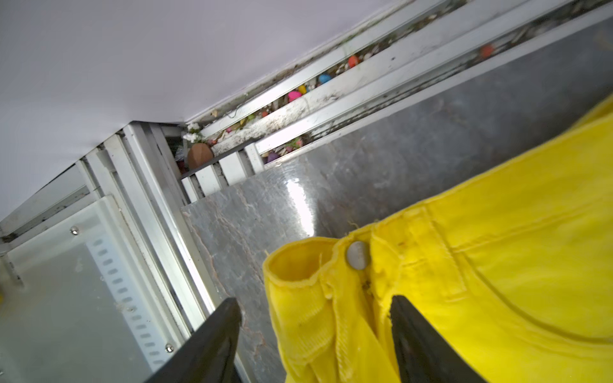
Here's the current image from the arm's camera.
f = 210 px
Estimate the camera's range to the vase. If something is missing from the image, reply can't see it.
can't see it
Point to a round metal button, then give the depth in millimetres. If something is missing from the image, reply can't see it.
<358, 254>, 132 mm
